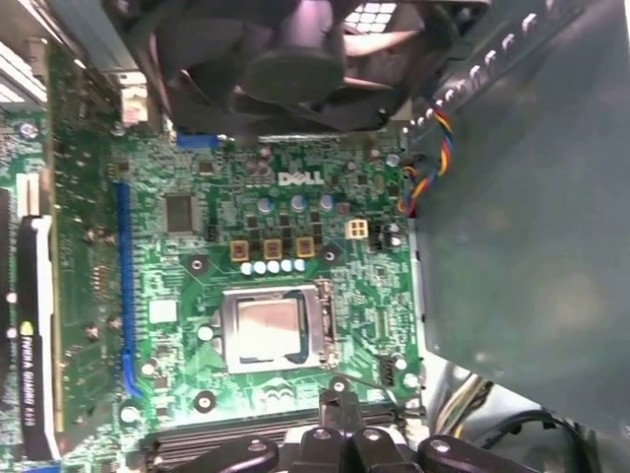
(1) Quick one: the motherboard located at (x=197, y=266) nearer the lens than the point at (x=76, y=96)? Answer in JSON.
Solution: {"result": false}
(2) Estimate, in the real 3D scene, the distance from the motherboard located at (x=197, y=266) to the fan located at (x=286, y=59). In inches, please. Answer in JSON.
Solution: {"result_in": 5.3}
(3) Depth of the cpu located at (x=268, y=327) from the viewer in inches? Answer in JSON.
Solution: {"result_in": 8.4}
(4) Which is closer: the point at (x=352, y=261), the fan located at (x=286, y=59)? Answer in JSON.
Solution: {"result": "fan located at (x=286, y=59)"}
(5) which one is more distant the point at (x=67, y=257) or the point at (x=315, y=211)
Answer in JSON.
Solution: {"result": "point at (x=315, y=211)"}
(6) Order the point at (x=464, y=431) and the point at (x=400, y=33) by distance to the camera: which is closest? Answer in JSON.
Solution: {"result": "point at (x=400, y=33)"}
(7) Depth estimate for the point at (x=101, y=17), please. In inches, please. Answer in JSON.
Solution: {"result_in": 5.6}
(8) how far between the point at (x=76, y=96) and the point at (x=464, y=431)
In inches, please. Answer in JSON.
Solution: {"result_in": 10.9}
